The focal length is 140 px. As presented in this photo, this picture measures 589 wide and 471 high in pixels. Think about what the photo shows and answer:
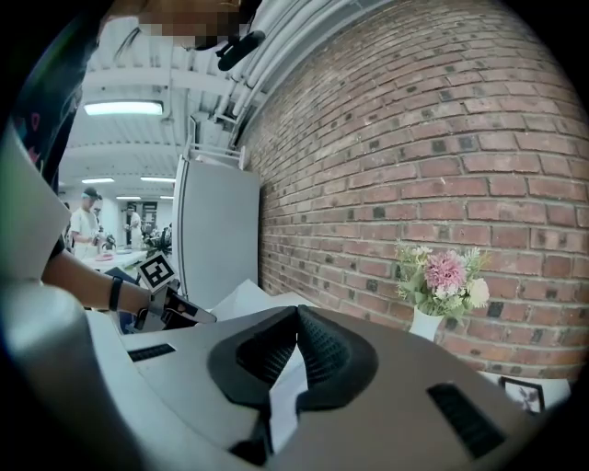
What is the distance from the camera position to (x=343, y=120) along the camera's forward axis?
490 millimetres

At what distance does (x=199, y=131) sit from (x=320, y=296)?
2.737 m

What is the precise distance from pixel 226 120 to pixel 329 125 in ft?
5.745

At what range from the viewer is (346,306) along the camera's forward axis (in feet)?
1.618

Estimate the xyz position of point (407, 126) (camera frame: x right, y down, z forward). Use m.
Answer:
(0.349, -0.348, 0.306)

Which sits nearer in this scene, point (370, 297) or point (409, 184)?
point (409, 184)

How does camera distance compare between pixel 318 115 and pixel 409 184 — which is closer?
pixel 409 184

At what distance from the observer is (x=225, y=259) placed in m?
0.869

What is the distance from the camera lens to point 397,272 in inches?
14.14

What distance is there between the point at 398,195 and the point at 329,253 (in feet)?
1.099

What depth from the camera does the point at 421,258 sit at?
21.8 centimetres

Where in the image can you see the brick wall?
[441, 120]

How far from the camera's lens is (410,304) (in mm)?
316

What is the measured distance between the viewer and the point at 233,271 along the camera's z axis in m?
0.907

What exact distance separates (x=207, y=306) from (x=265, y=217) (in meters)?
0.769

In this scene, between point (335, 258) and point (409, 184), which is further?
point (335, 258)

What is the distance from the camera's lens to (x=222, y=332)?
0.204 ft

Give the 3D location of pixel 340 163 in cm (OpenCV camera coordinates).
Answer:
(17.7, -29.5, 51.8)
